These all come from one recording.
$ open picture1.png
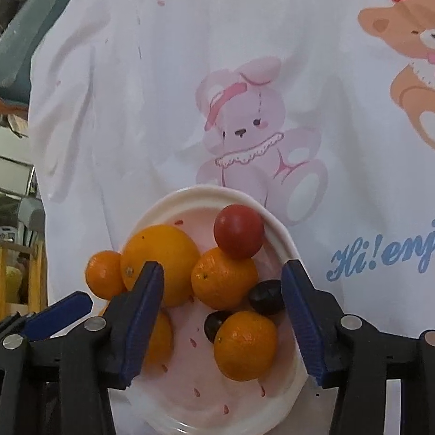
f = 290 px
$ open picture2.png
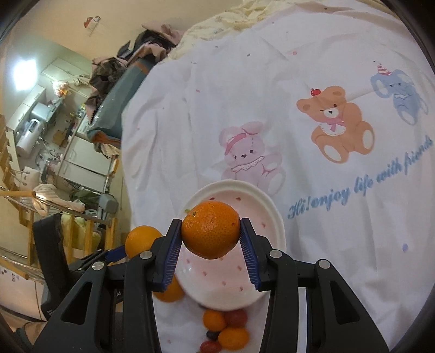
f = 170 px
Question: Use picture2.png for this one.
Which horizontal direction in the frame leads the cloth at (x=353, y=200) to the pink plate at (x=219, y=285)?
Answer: left

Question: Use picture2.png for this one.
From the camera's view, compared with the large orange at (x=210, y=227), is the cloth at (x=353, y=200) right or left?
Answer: right

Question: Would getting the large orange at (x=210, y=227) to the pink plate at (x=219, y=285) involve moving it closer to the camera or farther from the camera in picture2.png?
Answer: farther

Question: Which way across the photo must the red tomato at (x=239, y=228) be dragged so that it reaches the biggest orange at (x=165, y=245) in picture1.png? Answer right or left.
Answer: left

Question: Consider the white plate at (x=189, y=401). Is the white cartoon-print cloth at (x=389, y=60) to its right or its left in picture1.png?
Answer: right

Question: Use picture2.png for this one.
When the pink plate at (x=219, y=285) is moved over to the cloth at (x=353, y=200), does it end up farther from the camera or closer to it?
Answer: closer

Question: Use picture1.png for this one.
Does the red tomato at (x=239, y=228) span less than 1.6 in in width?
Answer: yep

